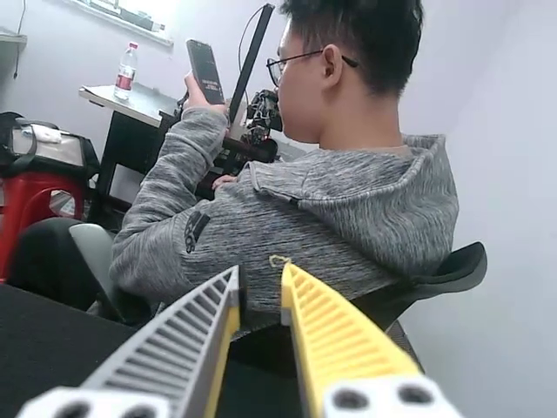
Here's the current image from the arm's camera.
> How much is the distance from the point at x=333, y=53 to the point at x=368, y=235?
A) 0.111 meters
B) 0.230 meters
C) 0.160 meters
B
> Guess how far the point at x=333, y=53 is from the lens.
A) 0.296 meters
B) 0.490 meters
B
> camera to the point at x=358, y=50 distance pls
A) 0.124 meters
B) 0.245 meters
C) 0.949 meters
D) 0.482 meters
D
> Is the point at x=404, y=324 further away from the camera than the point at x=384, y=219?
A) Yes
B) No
A
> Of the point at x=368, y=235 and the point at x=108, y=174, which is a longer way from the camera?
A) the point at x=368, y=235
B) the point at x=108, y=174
B
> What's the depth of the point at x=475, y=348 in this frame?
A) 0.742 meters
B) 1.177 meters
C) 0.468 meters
B
